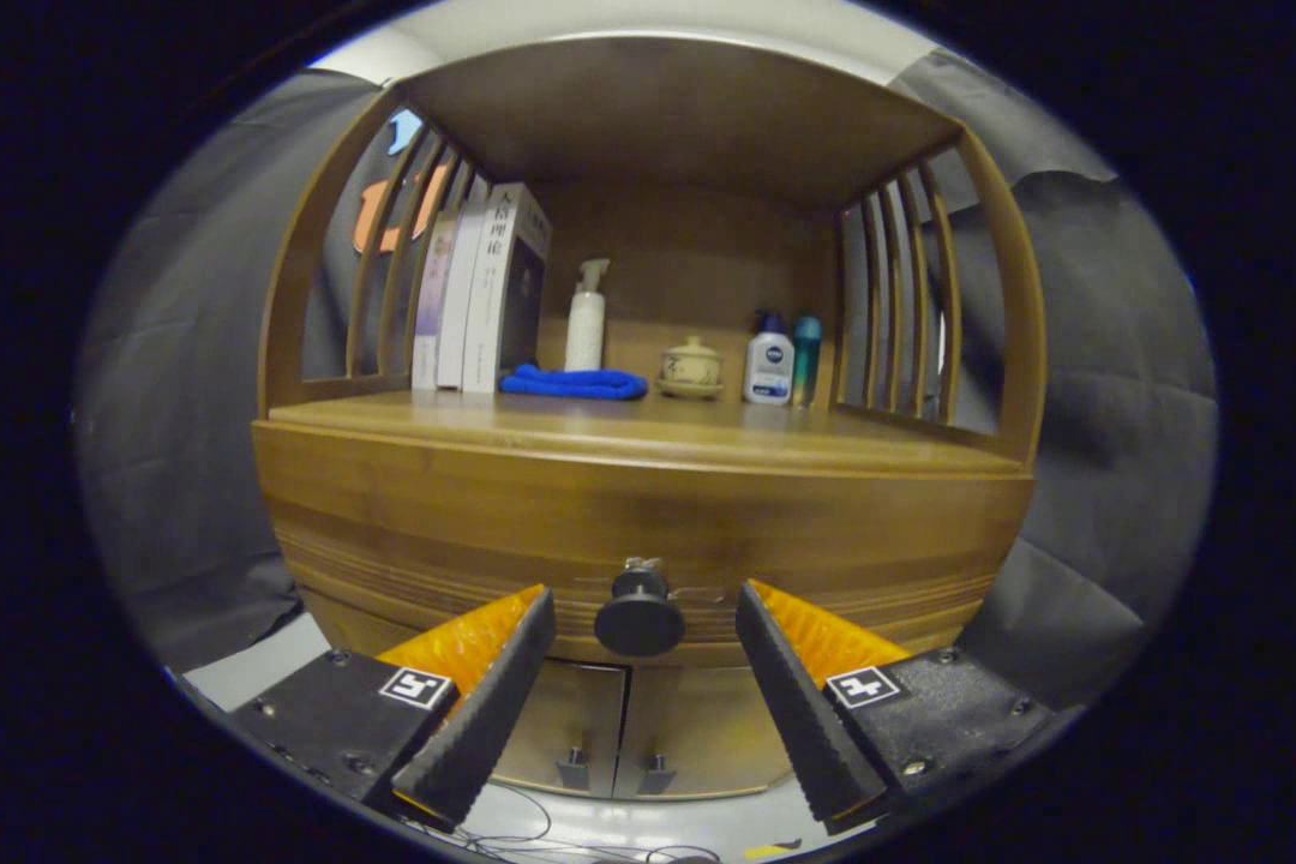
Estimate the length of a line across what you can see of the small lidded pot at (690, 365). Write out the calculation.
True size ~ 7.6 cm
Edge pixels: (660, 364), (722, 370)
Size in the image = sqrt((722 - 660)**2 + (370 - 364)**2) = 62 px
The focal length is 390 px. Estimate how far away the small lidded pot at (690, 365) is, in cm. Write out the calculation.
Distance = focal length * true size / size in the image = 390 * 7.6 / 62 = 47.8 cm
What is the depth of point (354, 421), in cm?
18.1
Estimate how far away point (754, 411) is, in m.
0.399
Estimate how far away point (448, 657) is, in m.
0.081
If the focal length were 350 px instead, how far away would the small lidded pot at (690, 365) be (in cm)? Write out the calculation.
Distance = focal length * true size / size in the image = 350 * 7.6 / 62 = 42.9 cm
